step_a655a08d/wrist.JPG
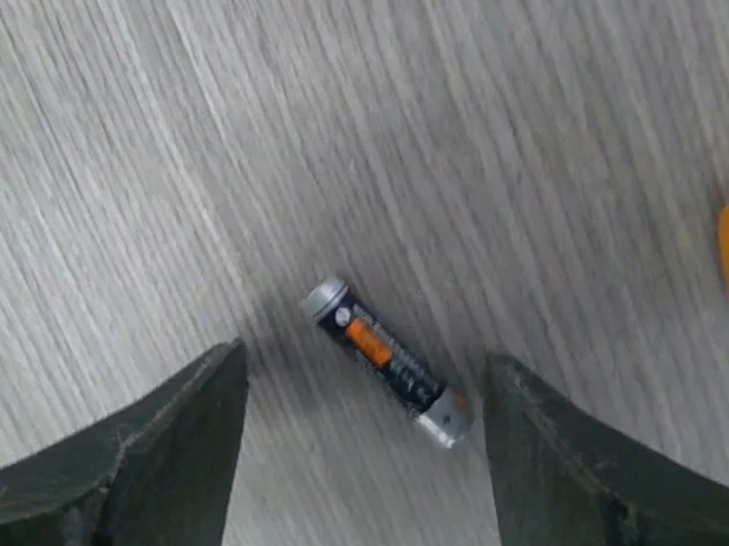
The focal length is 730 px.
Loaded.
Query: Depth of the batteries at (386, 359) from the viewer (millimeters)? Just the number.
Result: 144
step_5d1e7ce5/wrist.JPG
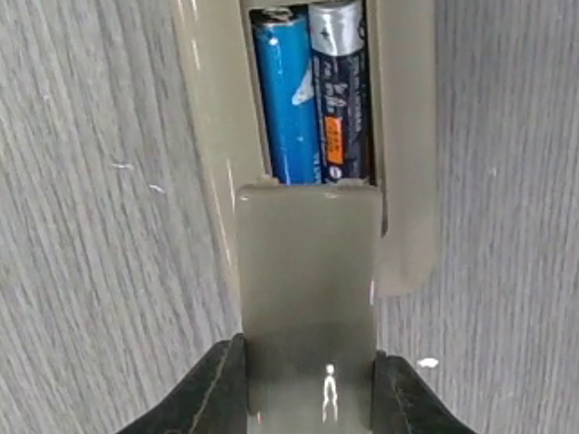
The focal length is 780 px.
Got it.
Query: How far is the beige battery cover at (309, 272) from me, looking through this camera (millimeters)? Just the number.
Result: 134
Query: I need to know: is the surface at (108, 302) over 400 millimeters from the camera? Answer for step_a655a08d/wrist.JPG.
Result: no
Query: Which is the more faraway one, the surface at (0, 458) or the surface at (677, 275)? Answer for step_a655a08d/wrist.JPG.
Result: surface at (0, 458)
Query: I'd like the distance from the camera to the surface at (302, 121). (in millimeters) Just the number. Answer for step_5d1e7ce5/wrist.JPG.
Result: 152
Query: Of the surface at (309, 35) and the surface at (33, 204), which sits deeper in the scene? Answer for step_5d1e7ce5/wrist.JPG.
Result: surface at (33, 204)
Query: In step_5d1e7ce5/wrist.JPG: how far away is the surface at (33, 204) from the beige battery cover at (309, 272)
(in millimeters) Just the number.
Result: 80
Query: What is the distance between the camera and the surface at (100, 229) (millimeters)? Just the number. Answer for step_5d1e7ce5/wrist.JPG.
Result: 187
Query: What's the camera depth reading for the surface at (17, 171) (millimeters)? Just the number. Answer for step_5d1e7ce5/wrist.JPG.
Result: 177
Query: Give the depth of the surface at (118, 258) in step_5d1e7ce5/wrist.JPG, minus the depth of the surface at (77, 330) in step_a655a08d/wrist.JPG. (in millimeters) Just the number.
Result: 35
